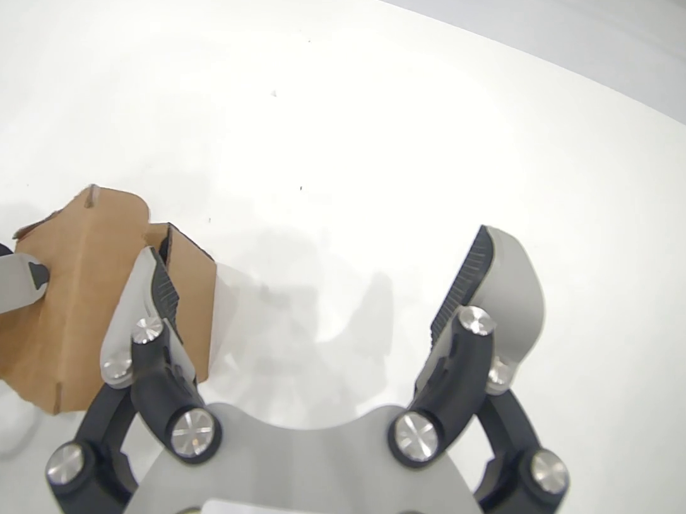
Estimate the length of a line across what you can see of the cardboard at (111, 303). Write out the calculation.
Actual size ≈ 8.6 cm
Opposite edges: (81, 409), (141, 199)
Apparent size = √((141 - 81)² + (409 - 199)²) = 218 px
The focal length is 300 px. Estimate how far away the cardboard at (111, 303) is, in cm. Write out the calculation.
Depth = focal length × actual size / apparent size = 300 × 8.6 / 218 = 11.8 cm
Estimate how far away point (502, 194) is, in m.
0.252
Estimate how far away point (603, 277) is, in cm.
22.7
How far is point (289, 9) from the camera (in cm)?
33.6
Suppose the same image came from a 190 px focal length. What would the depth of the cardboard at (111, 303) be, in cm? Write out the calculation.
Depth = focal length × actual size / apparent size = 190 × 8.6 / 218 = 7.5 cm
